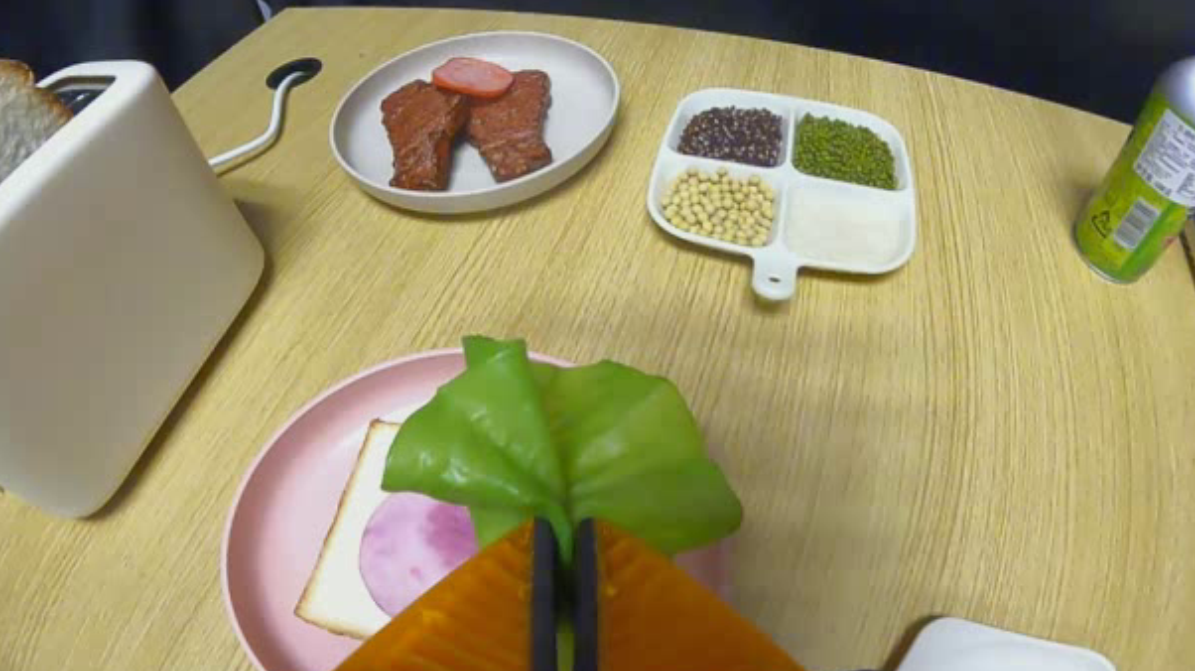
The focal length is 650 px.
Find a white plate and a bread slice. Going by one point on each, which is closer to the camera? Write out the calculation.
White plate: at (519, 50), depth ≈ 49.3 cm
Bread slice: at (342, 610), depth ≈ 20.1 cm
Depths: 20.1 < 49.3
Closer to the camera: bread slice
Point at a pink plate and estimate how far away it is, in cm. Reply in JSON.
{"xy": [298, 471], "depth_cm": 25.9}
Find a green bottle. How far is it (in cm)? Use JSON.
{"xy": [1110, 239], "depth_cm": 28.9}
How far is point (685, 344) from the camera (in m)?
0.316
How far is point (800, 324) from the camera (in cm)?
31.6
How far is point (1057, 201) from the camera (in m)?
0.355
